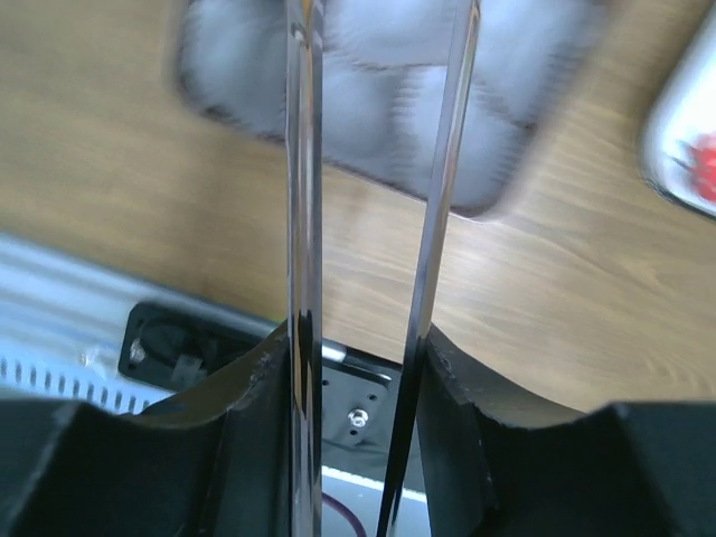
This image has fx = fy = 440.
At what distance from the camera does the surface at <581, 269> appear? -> 31.0 cm
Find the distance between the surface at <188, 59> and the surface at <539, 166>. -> 21.4 cm
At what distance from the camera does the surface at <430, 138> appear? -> 24.0 cm
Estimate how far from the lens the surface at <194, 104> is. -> 22.8 cm
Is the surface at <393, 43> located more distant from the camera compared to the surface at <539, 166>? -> no
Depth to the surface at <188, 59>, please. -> 21.9 cm
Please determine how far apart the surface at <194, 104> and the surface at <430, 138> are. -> 12.7 cm
